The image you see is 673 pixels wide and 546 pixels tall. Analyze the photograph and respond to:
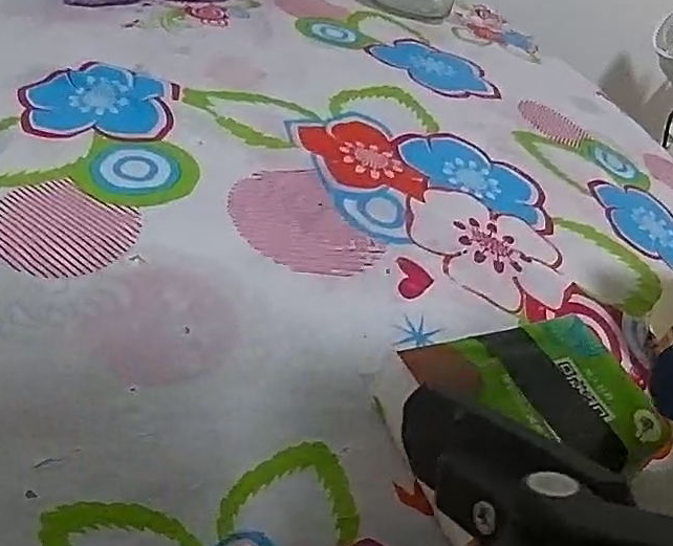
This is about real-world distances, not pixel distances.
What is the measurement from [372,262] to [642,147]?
0.965 ft

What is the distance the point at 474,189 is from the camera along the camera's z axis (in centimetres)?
28.7

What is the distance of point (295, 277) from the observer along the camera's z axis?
210mm

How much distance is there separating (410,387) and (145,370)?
70mm

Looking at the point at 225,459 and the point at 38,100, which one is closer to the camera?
the point at 225,459

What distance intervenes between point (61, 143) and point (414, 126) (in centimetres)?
17.0

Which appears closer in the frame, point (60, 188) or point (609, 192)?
point (60, 188)

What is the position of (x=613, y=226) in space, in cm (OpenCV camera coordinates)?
(13.9, -2.7, 30.3)

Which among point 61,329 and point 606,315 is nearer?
point 61,329

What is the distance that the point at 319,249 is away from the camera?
22.4 centimetres

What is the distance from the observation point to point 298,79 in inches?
13.16

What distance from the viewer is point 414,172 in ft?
0.932

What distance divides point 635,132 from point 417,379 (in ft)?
1.218

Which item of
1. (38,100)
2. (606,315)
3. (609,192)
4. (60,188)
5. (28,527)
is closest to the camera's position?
(28,527)

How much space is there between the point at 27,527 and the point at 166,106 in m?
0.207

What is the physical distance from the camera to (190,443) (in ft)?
0.501

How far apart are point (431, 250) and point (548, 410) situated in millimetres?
95

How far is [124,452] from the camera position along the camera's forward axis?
0.146m

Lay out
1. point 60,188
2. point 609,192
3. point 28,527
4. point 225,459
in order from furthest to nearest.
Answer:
point 609,192 > point 60,188 > point 225,459 > point 28,527

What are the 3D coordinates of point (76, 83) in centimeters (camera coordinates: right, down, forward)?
(-11.9, -9.6, 28.5)

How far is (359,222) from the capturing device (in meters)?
0.242

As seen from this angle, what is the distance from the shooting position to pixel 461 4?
1.890 ft

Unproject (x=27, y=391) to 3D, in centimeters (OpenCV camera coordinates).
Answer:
(-7.9, 3.0, 15.1)
